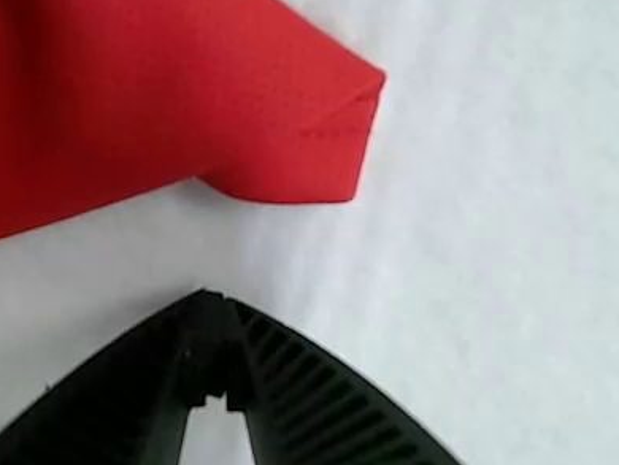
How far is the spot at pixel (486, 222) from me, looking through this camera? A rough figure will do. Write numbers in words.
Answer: Thirteen centimetres
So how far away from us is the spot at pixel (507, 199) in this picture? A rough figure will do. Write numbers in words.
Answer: Thirteen centimetres
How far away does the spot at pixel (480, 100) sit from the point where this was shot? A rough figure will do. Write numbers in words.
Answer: Twelve centimetres
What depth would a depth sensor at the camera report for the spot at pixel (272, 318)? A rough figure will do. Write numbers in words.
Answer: Twelve centimetres
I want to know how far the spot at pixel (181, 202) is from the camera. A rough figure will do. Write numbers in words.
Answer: Thirteen centimetres
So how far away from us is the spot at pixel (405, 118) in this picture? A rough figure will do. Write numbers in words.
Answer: Twelve centimetres
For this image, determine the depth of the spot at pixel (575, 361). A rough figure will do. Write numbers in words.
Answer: Thirteen centimetres
